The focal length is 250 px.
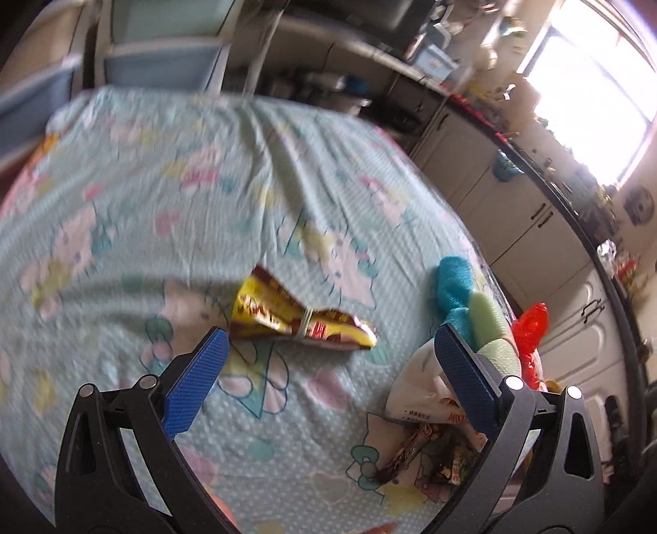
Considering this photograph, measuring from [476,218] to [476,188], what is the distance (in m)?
0.18

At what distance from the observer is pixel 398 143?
4.806 ft

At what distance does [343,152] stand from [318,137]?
2.21 inches

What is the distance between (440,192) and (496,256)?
20.97 inches

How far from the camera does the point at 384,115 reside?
1186 millimetres

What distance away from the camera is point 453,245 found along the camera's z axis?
1.245ft

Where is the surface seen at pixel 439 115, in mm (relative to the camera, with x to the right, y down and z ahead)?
(665, -868, 1218)

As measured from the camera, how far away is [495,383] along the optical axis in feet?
0.21

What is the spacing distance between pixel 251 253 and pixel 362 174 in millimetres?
254

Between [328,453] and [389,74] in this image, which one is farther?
[389,74]

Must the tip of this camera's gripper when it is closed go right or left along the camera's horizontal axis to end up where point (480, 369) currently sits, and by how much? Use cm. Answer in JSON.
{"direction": "right", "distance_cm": 5.4}

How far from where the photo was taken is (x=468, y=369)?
3.01 inches

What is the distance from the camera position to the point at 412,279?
0.992 ft

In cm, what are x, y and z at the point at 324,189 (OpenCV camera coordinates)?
(-0.5, -10.1, 34.3)

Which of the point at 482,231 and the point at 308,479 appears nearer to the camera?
the point at 308,479

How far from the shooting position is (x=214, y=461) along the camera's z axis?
12.0 centimetres

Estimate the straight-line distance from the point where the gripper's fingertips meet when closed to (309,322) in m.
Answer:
0.06

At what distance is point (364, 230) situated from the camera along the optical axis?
32.2cm

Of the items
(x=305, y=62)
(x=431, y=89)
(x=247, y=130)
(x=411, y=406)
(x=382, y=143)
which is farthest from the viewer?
(x=431, y=89)

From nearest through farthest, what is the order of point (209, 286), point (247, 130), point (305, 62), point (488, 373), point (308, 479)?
point (488, 373)
point (308, 479)
point (209, 286)
point (247, 130)
point (305, 62)

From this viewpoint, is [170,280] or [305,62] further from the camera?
[305,62]

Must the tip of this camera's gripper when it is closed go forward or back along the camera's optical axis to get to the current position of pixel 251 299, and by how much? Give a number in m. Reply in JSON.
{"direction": "forward", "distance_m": 0.047}

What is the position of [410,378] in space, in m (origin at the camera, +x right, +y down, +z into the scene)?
(0.069, 0.097, 0.188)

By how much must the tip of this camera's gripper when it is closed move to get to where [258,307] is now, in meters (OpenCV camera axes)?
(-0.050, -0.001, 0.047)

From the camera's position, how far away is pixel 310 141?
41.6 cm

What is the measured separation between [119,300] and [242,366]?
120 millimetres

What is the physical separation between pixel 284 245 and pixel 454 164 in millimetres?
1424
